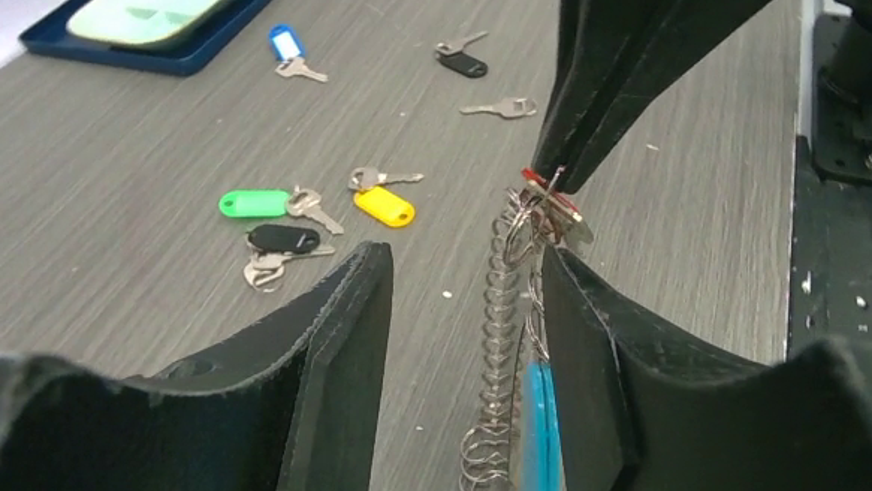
Prompt: I'm trying to figure out the layout here. Is the bare key located at (513, 107) on the left or the right of the black-tagged key located at (266, 238) in the photo?
Response: right

Prompt: If the robot picked up the black-tagged key located at (266, 238), which way would it have to carry it in the image to reach the bare key located at (513, 107), down or up?
Response: up

